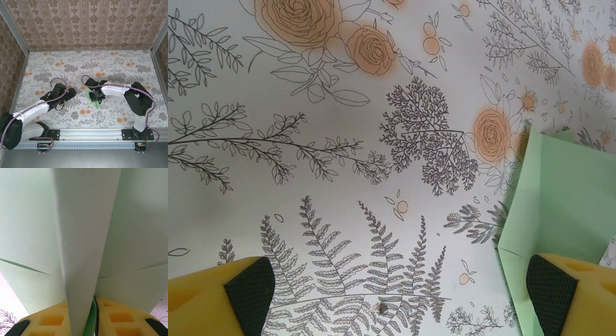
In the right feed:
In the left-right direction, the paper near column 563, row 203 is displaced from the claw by 14 cm to the right.
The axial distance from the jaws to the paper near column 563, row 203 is 12 cm.
